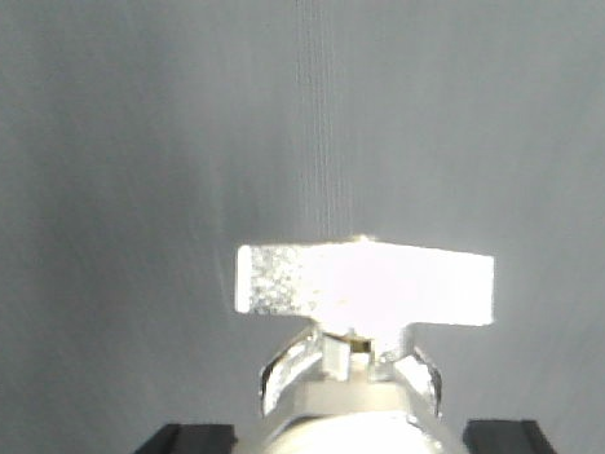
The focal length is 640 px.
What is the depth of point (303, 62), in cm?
28.1
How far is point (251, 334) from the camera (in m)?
0.27
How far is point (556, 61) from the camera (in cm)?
28.4
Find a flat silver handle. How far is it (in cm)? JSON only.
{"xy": [365, 282], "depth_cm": 11.5}
